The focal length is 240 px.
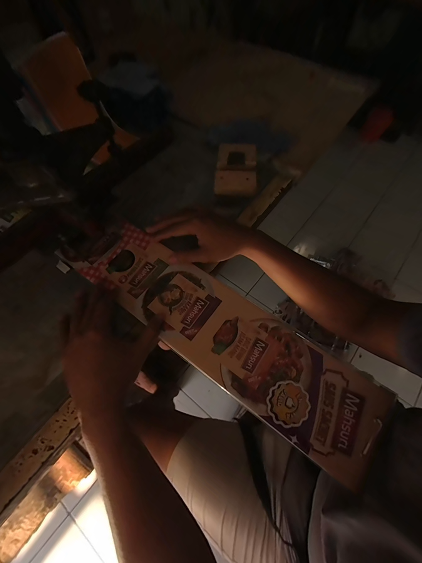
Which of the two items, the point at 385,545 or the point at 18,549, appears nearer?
the point at 385,545

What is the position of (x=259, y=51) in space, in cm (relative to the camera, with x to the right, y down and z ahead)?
(14.8, -70.4, 74.3)

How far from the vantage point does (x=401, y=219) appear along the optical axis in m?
1.428

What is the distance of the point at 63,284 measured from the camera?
403 mm

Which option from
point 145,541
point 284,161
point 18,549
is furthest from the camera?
point 18,549

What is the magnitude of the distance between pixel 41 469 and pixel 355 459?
379 millimetres

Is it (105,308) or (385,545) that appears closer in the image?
(385,545)

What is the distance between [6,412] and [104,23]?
47.81 inches

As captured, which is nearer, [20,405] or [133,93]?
[20,405]

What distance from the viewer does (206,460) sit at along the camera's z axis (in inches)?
19.28

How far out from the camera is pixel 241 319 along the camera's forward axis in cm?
37.0

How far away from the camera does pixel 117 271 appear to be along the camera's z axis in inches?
16.11

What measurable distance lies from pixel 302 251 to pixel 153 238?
50.76 inches

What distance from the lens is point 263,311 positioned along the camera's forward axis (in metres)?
0.376

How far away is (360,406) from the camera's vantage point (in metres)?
0.317

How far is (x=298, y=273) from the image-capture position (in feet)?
1.343

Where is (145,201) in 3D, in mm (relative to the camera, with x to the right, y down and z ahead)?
(-133, -162, 495)

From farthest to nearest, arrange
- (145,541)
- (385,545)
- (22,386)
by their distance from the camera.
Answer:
(22,386) > (145,541) > (385,545)

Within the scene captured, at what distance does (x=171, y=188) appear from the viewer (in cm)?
50.6

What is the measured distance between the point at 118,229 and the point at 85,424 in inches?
12.38

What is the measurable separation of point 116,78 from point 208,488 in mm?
912

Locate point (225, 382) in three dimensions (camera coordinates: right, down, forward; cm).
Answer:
(2.0, 13.8, 33.0)

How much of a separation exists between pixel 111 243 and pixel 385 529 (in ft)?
1.617
